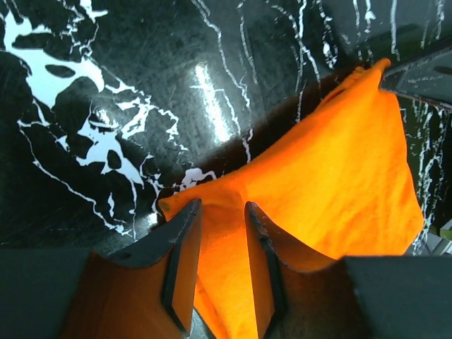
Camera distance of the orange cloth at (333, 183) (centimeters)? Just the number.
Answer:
20.1
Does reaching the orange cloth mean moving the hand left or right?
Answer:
right
